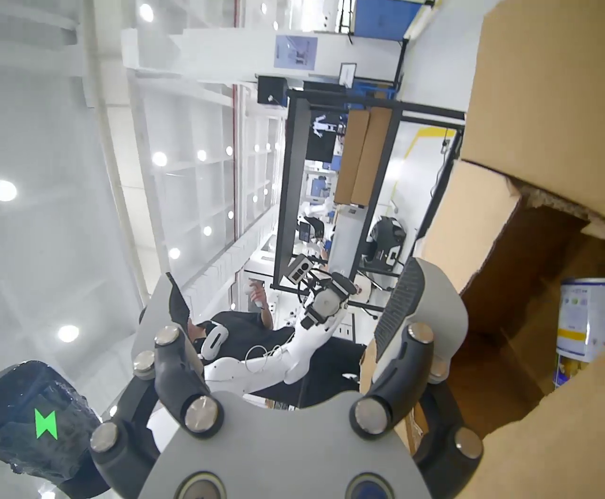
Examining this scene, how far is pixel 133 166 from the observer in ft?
11.157

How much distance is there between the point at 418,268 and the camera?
89 millimetres

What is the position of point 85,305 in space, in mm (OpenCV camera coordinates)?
(-3147, 853, 3212)

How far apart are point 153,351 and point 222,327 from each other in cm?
101.9

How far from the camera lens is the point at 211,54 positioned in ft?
10.399

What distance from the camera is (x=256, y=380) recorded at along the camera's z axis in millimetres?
585

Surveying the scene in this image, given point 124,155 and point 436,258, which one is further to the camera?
point 124,155

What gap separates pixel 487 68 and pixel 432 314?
212 mm

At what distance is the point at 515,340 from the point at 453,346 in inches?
13.10

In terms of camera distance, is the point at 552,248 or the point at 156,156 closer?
the point at 552,248

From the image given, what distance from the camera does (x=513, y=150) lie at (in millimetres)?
141

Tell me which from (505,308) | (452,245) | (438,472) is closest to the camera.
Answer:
(438,472)

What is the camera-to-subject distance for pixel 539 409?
0.411ft

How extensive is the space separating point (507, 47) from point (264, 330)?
3.455 feet

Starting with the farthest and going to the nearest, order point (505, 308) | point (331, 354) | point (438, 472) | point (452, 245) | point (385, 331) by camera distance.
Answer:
1. point (331, 354)
2. point (505, 308)
3. point (452, 245)
4. point (385, 331)
5. point (438, 472)

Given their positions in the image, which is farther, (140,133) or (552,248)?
(140,133)

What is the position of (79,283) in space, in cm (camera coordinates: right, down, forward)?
(-313.2, 52.2, 309.4)

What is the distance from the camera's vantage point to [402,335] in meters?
0.074

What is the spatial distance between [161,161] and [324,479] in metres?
4.680

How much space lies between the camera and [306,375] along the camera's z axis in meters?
0.857

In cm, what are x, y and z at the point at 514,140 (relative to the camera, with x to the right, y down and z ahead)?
(13.9, -7.0, 14.0)

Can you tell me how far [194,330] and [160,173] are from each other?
360.4cm

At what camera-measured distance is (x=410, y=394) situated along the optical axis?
0.062 metres
